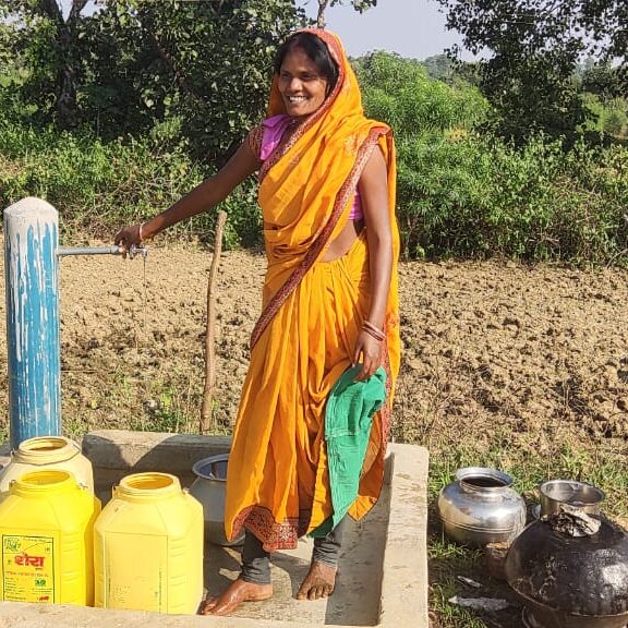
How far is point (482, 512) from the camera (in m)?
3.422
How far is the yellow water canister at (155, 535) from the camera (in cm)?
243.0
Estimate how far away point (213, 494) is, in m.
3.178
